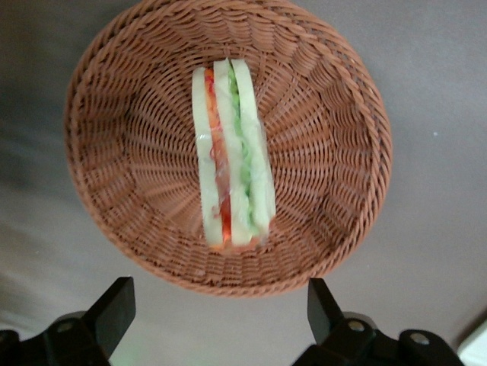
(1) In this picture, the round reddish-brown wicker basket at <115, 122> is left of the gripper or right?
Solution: Left.
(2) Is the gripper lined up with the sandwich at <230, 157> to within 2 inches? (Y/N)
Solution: N.
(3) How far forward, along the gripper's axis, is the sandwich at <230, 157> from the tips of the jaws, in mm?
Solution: 62 millimetres.
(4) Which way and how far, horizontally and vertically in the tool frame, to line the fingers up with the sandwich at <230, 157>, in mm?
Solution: 2 millimetres right / 64 millimetres up.
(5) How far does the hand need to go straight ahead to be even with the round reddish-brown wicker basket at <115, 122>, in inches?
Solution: 5.7 inches.
